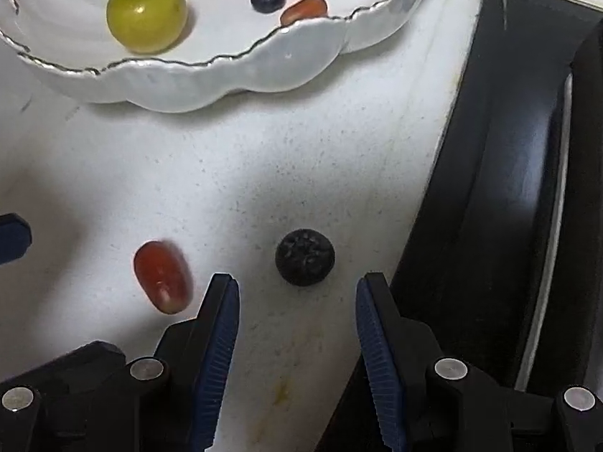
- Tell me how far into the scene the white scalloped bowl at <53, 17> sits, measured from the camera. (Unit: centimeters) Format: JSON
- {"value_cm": 24.8}
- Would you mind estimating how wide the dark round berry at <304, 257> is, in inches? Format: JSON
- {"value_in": 0.9}
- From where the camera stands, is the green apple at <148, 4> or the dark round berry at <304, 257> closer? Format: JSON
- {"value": "dark round berry"}
